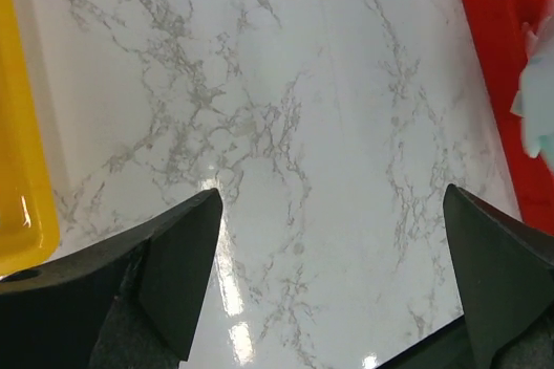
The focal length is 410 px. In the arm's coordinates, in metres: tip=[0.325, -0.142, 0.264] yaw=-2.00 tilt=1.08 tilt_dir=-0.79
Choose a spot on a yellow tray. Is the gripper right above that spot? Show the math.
Yellow tray: at (26, 233)
Spot straight below the gripper: (175, 189)
Gap right in the picture ~ -0.103 m
Gap up in the picture ~ -0.029 m
Picture right, in the arm's axes = (cos(yaw), sin(yaw)) = (cos(-2.00), sin(-2.00)) = (-0.416, -0.909)
Picture up, in the arm's axes = (-sin(yaw), cos(yaw)) = (0.909, -0.416)
Move = gap right * picture right + gap up * picture up = -0.103 * (-0.416, -0.909) + (-0.029) * (0.909, -0.416) = (0.016, 0.106) m
New position = tip + move = (0.325, -0.142) + (0.016, 0.106) = (0.341, -0.036) m
Length of the move = sqrt(0.016**2 + 0.106**2) = 0.107 m
Lined up (within 0.02 m)? 0.107 >= 0.02, so no
